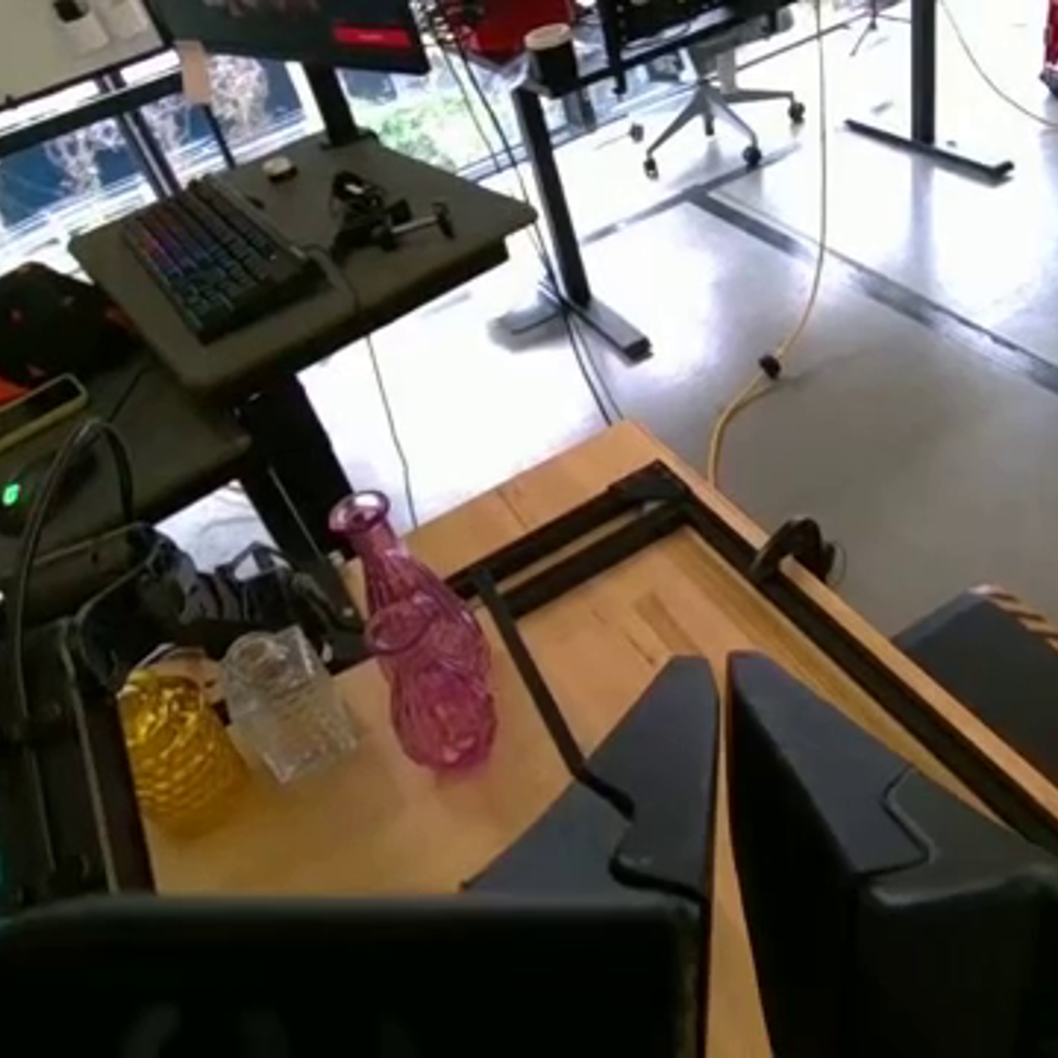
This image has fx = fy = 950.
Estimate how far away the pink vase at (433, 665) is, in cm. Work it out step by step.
True span ≈ 16.1 cm
Opposite edges: (380, 496), (465, 764)
Span in pixels = √((465 − 380)² + (764 − 496)²) = 281 px
Distance = focal length × true span ÷ span in pixels = 950 × 16.1 ÷ 281 = 54.4 cm
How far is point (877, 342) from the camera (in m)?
2.568
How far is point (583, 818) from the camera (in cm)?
6.7
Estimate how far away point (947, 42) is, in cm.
386.2
